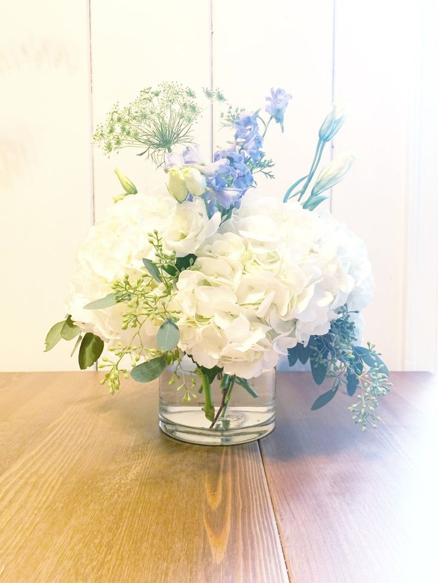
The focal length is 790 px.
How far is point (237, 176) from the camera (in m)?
0.804
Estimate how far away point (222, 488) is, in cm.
77.3
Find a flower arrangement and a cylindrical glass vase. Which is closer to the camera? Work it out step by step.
Flower arrangement: at (222, 261), depth ≈ 77.9 cm
Cylindrical glass vase: at (230, 417), depth ≈ 87.7 cm
Compare the depths: 77.9 < 87.7
Closer: flower arrangement
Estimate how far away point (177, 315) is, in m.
0.780
